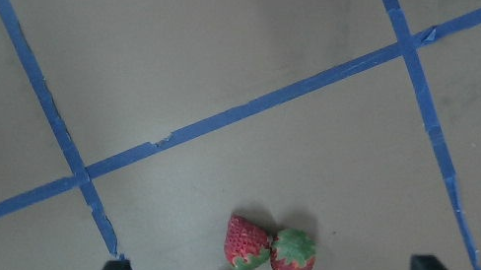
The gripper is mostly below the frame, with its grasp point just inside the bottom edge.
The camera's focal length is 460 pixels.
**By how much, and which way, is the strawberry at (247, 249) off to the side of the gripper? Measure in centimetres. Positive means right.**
-0.4

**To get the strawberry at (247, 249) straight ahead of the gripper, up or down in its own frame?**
down

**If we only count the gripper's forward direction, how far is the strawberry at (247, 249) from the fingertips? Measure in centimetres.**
13.8

